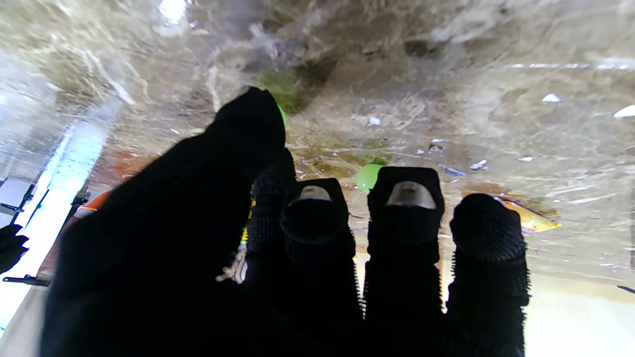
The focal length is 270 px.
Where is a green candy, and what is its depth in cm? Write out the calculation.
Pixel: (367, 175)
Endpoints: (361, 190), (373, 164)
Span in the image = sqrt((373 - 361)^2 + (190 - 164)^2) = 29 px
True span: about 1.7 cm
Distance = focal length * true span / span in the image = 270 * 1.7 / 29 = 15.8 cm
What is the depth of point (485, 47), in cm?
7.4
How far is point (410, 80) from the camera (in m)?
0.091
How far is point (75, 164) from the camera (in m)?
0.340
